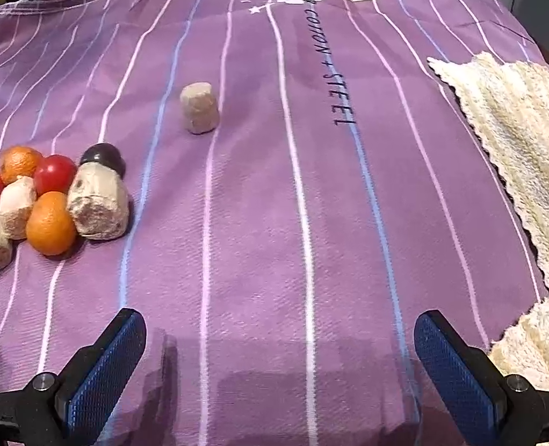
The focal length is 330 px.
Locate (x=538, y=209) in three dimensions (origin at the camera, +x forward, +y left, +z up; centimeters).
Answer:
(15.4, -16.1, 0.8)

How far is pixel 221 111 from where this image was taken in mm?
209

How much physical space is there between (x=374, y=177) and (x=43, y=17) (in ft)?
1.825

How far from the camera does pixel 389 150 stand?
0.190m

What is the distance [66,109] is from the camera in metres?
0.225

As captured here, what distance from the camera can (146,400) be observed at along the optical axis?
12.0cm

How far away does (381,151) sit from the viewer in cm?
18.9

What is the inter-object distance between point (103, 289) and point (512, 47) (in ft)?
1.458

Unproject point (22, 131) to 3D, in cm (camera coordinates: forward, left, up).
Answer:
(21.9, 22.1, 7.9)

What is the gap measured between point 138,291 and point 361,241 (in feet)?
0.364

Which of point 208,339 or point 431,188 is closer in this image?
point 208,339

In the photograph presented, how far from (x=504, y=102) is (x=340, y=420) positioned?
23.5 centimetres

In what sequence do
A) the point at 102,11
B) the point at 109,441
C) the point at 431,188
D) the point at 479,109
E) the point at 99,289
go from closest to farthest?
the point at 109,441, the point at 99,289, the point at 431,188, the point at 479,109, the point at 102,11

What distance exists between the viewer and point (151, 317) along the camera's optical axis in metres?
0.141

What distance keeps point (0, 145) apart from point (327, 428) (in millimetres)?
322

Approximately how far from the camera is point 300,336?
13.5 centimetres

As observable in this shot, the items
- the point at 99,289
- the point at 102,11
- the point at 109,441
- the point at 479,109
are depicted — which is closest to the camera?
the point at 109,441

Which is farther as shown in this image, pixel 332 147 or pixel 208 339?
pixel 332 147

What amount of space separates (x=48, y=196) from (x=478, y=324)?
0.750ft

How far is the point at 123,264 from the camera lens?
15.4 centimetres

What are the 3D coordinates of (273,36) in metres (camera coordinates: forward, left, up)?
(0.250, 0.002, 0.159)

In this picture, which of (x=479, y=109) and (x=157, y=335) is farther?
(x=479, y=109)

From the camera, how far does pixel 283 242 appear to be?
15.9 centimetres
